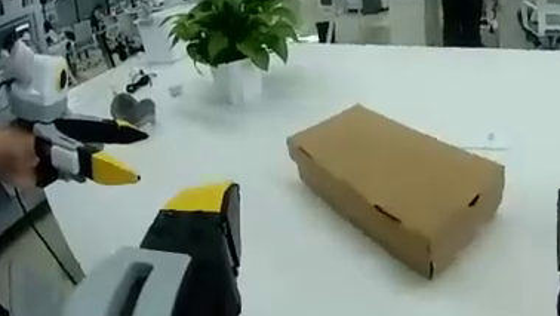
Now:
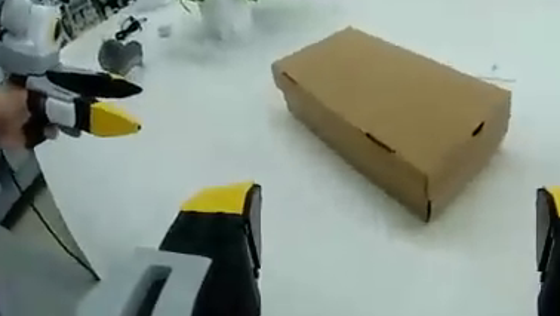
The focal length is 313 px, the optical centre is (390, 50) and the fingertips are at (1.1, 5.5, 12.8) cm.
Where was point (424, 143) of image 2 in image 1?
[426, 213]
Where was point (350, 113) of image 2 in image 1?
[360, 185]
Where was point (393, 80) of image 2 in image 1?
[398, 157]
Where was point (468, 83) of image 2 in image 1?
[466, 160]
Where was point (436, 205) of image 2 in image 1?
[438, 265]
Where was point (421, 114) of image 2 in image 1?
[424, 188]
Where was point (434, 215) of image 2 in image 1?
[436, 274]
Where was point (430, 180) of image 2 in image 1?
[432, 244]
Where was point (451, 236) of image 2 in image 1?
[452, 292]
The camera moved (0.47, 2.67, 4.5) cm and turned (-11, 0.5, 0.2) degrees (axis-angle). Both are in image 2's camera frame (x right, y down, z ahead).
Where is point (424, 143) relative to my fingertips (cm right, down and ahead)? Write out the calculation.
Match in image 1: (426, 213)
Lens distortion: too large to triangulate
Estimated depth ≈ 27.7 cm
Right of the camera ≈ 3.1 cm
Down from the camera ≈ 8.6 cm
From the fingertips = (right, down, depth) - fingertips = (3.1, 8.6, 27.7) - (1.1, 5.5, 12.8) = (2.0, 3.1, 14.9) cm
If I closed now, would that point be between the fingertips? no
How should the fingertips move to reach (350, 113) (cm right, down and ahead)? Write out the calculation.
Match in image 1: (360, 185)
Lens distortion: too large to triangulate
Estimated depth ≈ 32.4 cm
Right of the camera ≈ -4.2 cm
Down from the camera ≈ 6.7 cm
From the fingertips = (right, down, depth) - fingertips = (-4.2, 6.7, 32.4) - (1.1, 5.5, 12.8) = (-5.3, 1.2, 19.6) cm
If I closed now, would that point be between the fingertips? no
